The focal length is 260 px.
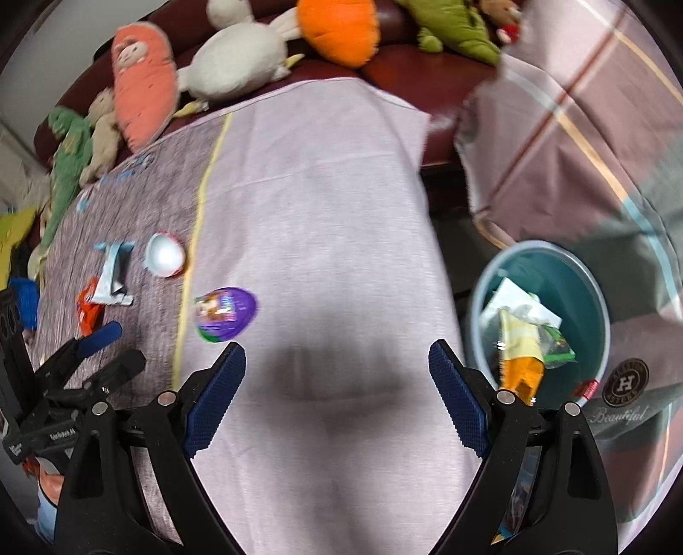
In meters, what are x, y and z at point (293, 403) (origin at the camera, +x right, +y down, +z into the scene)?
(-0.037, 0.107, 0.198)

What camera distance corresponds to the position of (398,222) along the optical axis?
0.813 ft

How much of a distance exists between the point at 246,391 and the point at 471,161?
1.518 ft

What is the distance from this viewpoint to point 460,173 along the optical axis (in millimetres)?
514

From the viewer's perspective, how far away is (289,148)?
0.32m

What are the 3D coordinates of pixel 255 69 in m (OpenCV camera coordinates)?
(-0.187, -0.467, 0.437)

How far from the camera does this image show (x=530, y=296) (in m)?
0.35

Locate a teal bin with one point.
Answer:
[593, 299]

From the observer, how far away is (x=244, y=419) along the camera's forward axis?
196 millimetres

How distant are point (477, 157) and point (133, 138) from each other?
3.032 ft

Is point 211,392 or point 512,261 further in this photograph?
point 512,261

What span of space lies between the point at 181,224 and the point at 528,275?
0.51m

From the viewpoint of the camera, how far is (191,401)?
0.07 meters

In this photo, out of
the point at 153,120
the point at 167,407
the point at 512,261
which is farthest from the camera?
the point at 153,120

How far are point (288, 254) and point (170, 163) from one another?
1.112ft

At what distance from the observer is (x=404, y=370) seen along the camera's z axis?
196 mm

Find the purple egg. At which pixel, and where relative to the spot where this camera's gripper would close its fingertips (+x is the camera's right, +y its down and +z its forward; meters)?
(226, 314), offset (-0.100, -0.002, 0.088)

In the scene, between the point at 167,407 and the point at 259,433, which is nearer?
the point at 167,407

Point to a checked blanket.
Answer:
(576,141)

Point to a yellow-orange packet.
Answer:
(523,354)

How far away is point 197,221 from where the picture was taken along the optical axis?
0.30 m
